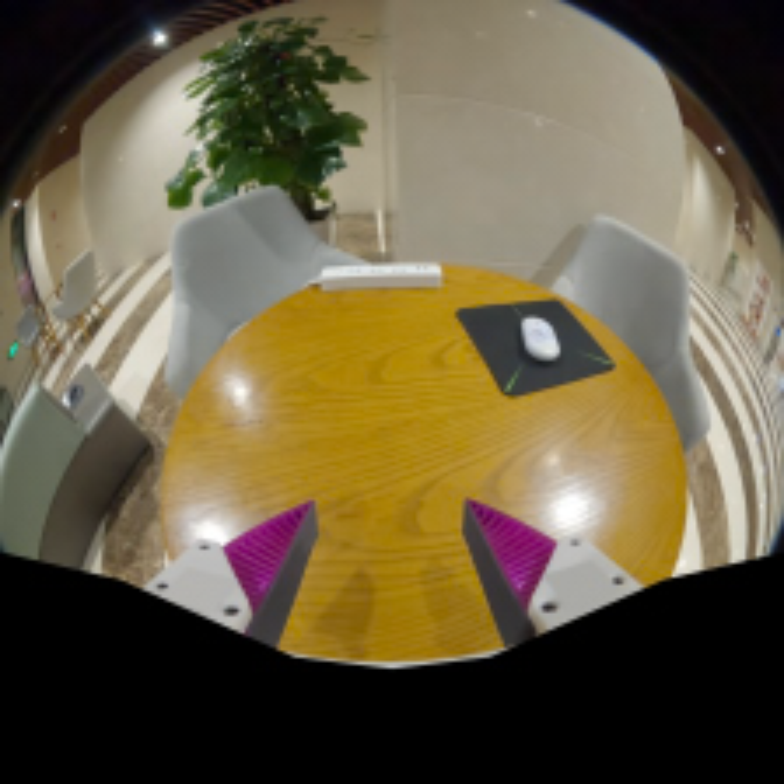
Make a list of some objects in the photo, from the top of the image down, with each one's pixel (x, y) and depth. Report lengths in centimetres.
- gray chair: [232, 260]; 92.5 cm
- white power strip: [390, 274]; 55.6 cm
- black mouse pad: [491, 330]; 48.4 cm
- white computer mouse: [540, 341]; 43.3 cm

